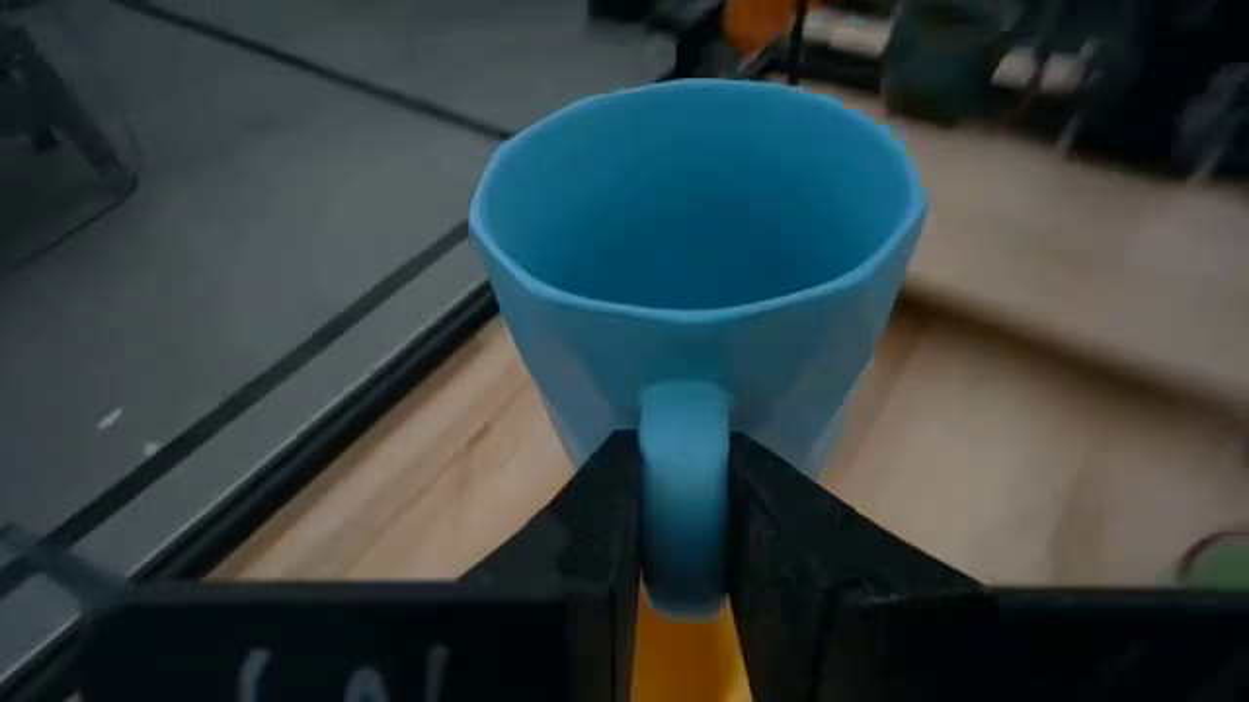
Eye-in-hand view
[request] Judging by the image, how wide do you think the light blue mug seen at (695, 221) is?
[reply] 0.078 m
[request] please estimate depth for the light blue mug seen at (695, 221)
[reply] 0.164 m
